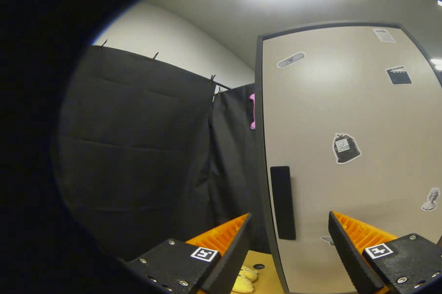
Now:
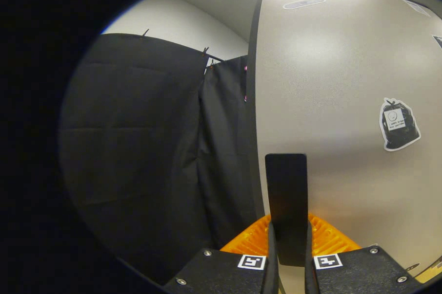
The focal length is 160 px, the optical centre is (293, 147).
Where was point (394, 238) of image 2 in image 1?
hidden
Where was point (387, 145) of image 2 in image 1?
[338, 161]
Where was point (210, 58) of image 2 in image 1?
[217, 85]
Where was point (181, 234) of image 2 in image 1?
hidden
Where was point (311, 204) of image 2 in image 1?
[295, 198]
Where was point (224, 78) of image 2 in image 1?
[231, 105]
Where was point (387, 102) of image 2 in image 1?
[337, 136]
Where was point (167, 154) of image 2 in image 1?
[181, 174]
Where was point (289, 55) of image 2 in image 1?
[279, 107]
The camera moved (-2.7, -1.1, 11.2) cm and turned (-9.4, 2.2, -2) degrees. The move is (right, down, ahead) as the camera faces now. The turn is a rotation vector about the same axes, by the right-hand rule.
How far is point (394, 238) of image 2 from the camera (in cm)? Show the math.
Match in image 1: hidden, so can't triangulate
Depth by eye: about 13.4 cm
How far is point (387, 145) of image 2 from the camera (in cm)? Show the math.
Match in image 1: (338, 161)
Lens distortion: too large to triangulate
Depth by eye: about 13.4 cm
